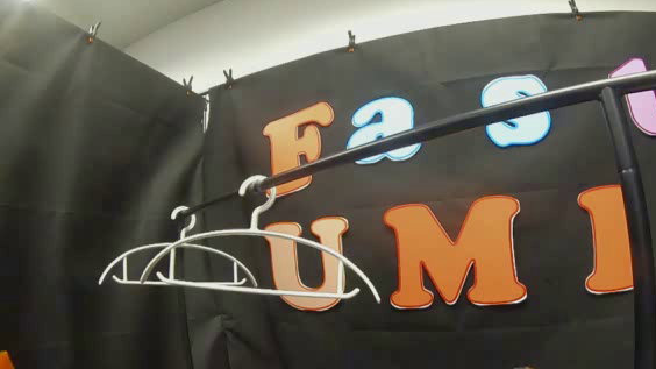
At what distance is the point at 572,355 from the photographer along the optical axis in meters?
0.68

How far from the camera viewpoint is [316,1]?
6.391 ft

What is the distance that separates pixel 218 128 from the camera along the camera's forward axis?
4.874 ft

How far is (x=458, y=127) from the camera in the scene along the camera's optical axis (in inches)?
13.76

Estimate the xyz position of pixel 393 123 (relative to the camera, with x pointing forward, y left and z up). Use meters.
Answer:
(1.110, -0.195, 0.211)

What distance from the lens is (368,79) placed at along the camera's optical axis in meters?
1.21

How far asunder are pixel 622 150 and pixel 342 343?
39.85 inches

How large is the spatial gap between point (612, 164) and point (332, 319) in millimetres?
942

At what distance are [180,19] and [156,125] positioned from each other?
5.876 ft

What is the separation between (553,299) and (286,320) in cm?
80.3

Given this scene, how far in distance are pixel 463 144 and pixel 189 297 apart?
3.437 ft

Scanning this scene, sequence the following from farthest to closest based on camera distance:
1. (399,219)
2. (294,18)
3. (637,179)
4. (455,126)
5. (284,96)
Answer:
(294,18) → (284,96) → (399,219) → (455,126) → (637,179)

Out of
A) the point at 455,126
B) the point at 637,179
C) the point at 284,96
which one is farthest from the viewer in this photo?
the point at 284,96

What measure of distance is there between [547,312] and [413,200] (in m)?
0.50

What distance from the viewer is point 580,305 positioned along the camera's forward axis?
0.71 metres

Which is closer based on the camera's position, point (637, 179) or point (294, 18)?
point (637, 179)

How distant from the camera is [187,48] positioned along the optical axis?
2.43 meters

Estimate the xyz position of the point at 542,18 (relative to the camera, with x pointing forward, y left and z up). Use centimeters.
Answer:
(95.5, -65.1, 64.6)

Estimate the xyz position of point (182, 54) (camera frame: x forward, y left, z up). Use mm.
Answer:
(2450, 1118, 1082)

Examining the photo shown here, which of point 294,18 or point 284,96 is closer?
point 284,96

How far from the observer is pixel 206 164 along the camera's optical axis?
1474 millimetres

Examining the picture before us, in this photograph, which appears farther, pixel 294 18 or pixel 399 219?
pixel 294 18

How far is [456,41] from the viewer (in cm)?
108.4
